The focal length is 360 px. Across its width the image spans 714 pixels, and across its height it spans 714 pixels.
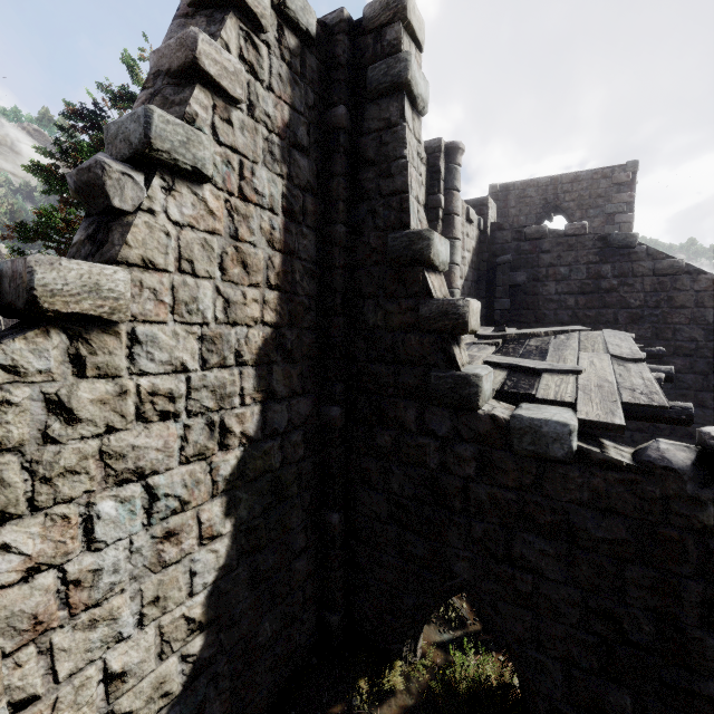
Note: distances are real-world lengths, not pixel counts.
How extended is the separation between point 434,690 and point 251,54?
28.2 ft

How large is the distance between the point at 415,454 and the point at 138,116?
4761 millimetres

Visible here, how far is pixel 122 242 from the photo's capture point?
300 cm

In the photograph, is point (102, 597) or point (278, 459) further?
point (278, 459)

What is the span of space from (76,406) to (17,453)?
445 mm

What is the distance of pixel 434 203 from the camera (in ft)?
28.7

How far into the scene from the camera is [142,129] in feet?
10.0

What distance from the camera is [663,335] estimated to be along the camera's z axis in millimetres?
10633

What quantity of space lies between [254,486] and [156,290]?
2547mm

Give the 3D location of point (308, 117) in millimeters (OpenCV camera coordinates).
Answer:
(-669, -3299, 4922)

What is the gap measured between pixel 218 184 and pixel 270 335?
175 centimetres

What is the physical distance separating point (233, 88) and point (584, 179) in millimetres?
17657

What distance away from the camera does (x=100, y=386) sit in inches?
114

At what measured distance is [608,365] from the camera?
5.94 meters

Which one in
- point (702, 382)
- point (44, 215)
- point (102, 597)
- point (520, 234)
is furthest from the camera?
point (520, 234)

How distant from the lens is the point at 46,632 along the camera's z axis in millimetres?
2676

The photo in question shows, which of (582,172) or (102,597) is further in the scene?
(582,172)

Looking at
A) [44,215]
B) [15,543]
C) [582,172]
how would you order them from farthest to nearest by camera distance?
[582,172]
[44,215]
[15,543]

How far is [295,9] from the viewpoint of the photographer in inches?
175

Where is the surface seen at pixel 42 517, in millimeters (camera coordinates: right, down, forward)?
(-2309, 1177, 2625)

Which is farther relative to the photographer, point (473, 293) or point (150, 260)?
point (473, 293)

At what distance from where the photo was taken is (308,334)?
202 inches

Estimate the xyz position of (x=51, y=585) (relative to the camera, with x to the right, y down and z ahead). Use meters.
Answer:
(-2.30, 1.72, 2.69)
